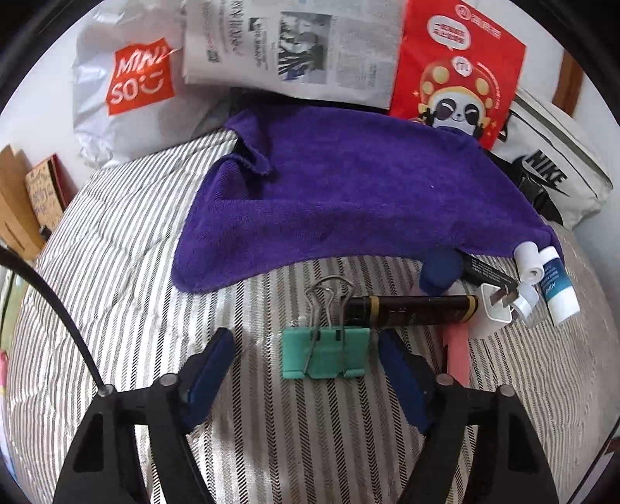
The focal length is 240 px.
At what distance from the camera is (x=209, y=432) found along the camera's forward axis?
0.089m

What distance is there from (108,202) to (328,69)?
0.294 meters

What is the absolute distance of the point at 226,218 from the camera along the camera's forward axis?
0.124 meters

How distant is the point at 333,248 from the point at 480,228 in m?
0.115

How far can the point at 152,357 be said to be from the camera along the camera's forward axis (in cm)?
10.7

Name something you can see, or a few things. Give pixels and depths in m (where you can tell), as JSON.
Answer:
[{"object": "small white bottle", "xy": [526, 304]}, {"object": "Miniso bag", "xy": [124, 89]}, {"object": "green binder clip", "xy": [324, 352], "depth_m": 0.107}, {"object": "newspaper", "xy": [287, 43]}, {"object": "white roll", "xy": [528, 262]}, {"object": "white plug", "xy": [494, 308], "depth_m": 0.108}]

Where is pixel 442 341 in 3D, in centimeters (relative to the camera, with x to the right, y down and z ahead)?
(8.4, 4.4, 12.4)

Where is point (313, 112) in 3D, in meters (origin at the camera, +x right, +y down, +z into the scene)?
(0.009, -0.192, 0.246)

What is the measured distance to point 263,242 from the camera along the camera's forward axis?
0.135m

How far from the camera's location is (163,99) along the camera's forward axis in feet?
0.570

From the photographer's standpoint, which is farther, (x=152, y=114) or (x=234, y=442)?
(x=152, y=114)

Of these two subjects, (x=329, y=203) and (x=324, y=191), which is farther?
(x=324, y=191)

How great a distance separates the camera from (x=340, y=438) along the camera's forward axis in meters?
0.092

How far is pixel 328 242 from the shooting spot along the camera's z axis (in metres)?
0.145

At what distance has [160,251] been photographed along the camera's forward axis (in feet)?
0.494

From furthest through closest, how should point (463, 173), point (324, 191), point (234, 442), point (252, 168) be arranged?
point (463, 173) > point (324, 191) > point (252, 168) > point (234, 442)

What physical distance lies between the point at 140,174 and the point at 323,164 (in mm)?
209

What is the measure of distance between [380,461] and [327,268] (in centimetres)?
11.7
